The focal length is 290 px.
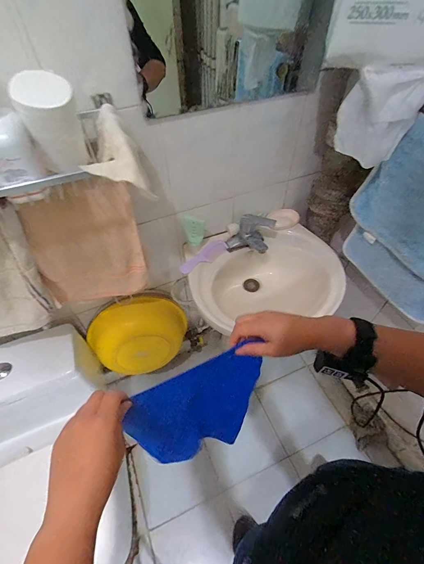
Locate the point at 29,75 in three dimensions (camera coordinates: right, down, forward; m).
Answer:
(-0.247, -0.281, 0.389)

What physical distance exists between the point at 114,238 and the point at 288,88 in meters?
0.735

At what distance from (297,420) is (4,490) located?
103.4cm

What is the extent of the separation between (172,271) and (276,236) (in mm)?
372

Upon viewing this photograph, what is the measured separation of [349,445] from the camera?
114.7 cm

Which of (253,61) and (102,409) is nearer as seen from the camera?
(102,409)

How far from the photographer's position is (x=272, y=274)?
977mm

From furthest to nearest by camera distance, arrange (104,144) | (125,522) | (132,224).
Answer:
(125,522) > (132,224) > (104,144)

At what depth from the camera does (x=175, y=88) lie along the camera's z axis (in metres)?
1.568

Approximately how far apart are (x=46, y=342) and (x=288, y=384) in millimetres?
948

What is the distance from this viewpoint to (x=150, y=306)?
3.286 feet

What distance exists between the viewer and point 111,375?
120.1 cm

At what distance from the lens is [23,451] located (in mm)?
891

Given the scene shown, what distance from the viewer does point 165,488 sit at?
112.5 cm

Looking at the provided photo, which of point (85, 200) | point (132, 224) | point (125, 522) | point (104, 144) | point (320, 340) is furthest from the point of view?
point (125, 522)

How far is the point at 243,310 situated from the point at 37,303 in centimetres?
61.7

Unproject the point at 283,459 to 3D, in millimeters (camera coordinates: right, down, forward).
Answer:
(288, 710, 1146)

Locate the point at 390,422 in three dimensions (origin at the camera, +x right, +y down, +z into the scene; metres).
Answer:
(0.649, 0.511, 1.043)

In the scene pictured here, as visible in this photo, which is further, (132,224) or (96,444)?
(132,224)

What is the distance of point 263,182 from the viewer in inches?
37.05

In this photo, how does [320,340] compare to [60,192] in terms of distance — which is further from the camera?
[60,192]

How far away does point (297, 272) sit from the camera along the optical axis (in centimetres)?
94.7

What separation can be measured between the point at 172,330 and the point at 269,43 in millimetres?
897
